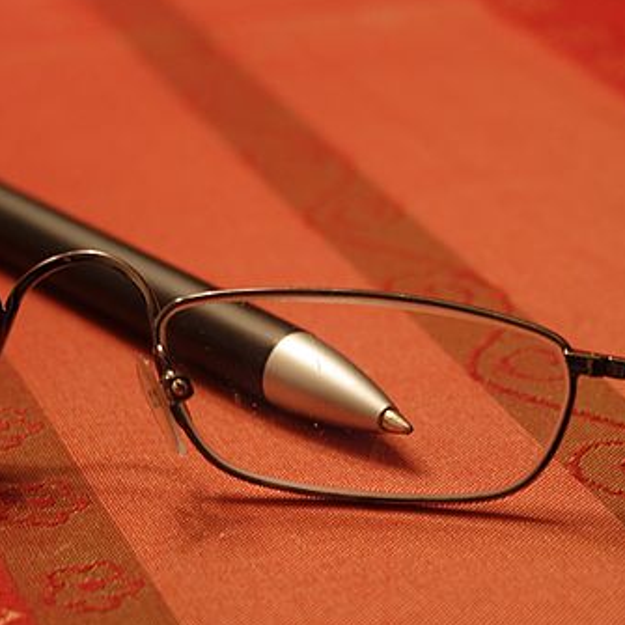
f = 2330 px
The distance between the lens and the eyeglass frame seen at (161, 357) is 28 centimetres.
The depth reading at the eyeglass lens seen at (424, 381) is 29 centimetres.
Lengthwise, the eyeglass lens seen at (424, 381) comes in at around 5 centimetres.
